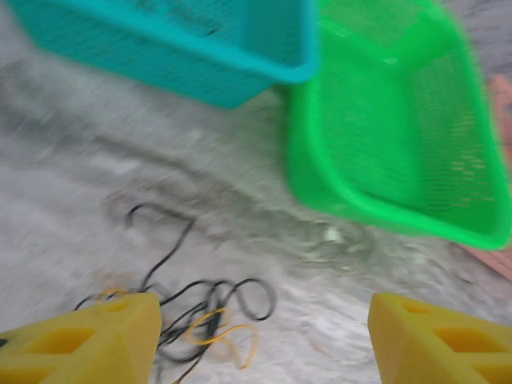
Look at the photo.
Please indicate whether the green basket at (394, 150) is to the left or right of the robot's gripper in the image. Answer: right
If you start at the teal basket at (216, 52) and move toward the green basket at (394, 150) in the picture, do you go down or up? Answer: down
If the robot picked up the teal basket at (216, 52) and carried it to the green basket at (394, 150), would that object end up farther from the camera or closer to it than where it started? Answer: farther
